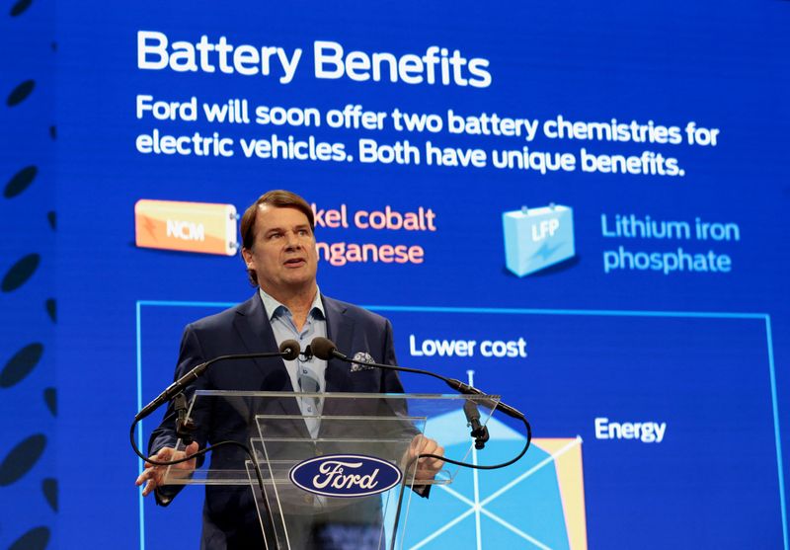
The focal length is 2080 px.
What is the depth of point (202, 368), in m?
3.826
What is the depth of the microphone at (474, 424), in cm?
388.1
